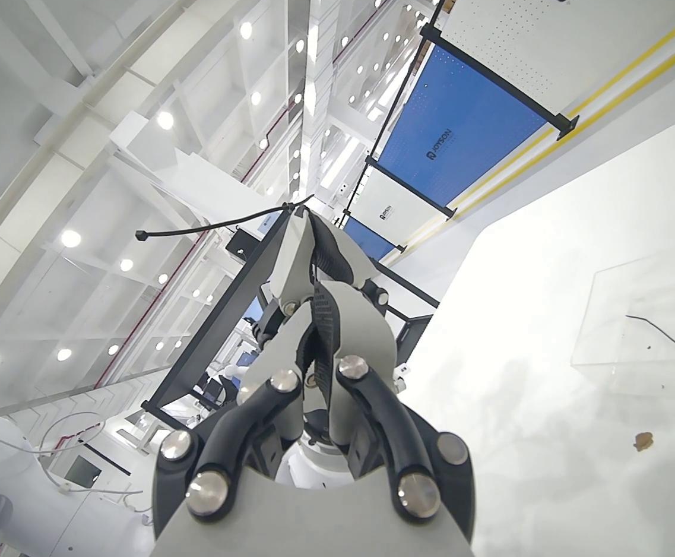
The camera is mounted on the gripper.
Input: Of the surface at (594, 471) and the surface at (148, 266), which lies nearer to the camera?
Output: surface at (594, 471)
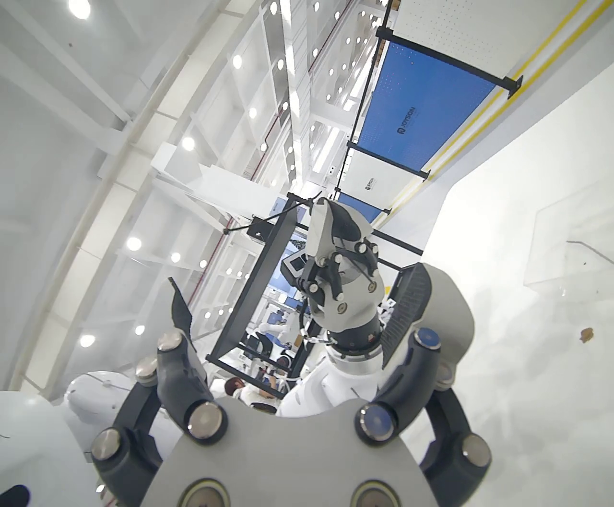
Input: Of the surface at (64, 175) and the surface at (136, 141), which lies nearer to the camera?
Output: surface at (64, 175)
